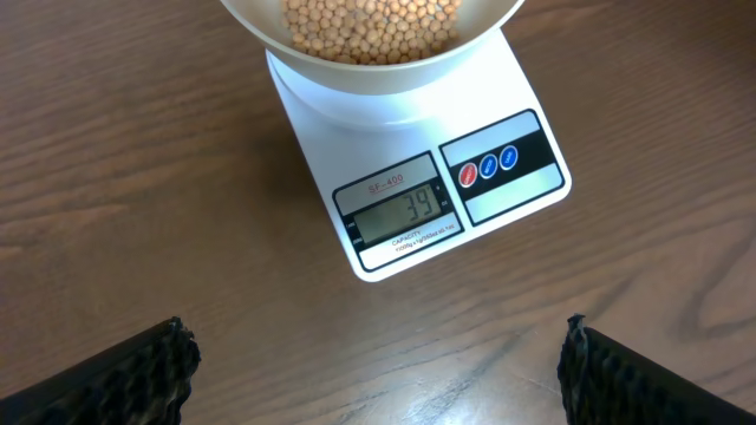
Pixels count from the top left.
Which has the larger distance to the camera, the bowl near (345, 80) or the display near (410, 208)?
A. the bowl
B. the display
B
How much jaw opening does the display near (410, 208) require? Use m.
0.019 m
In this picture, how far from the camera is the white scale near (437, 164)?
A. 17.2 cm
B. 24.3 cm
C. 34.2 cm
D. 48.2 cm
B
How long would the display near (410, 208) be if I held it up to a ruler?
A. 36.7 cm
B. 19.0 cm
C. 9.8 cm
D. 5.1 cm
D
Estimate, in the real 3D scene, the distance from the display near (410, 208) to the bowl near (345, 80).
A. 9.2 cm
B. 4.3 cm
A
